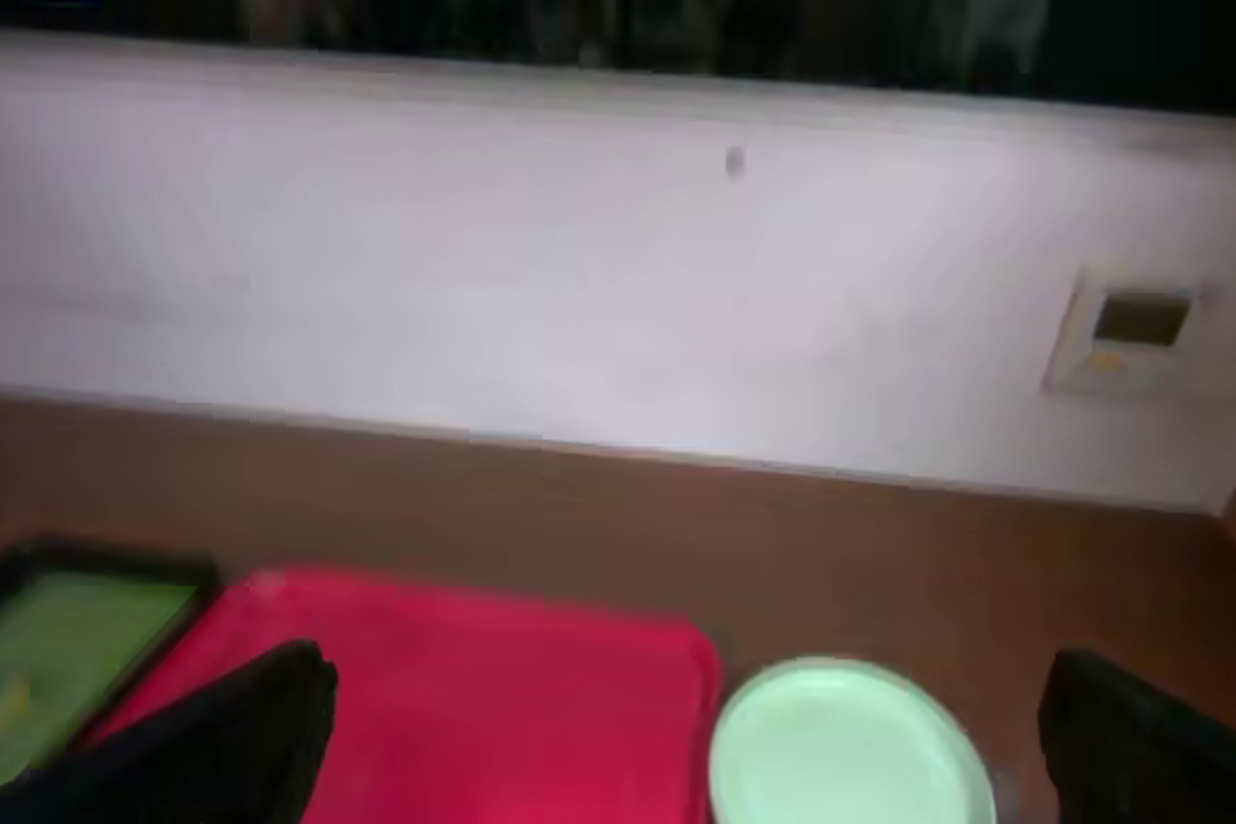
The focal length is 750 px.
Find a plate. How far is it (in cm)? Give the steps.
Pixel: (845, 745)
Opposite edges: (712, 740), (971, 740)
Size in pixels = 971 - 712 = 259 px
Actual size ≈ 18.5 cm
Depth = focal length * actual size / size in pixels = 750 * 18.5 / 259 = 53.6 cm
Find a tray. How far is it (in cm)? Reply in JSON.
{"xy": [452, 674], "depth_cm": 57.7}
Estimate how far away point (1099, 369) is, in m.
0.769
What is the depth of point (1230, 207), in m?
0.677
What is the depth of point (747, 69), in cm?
66.9
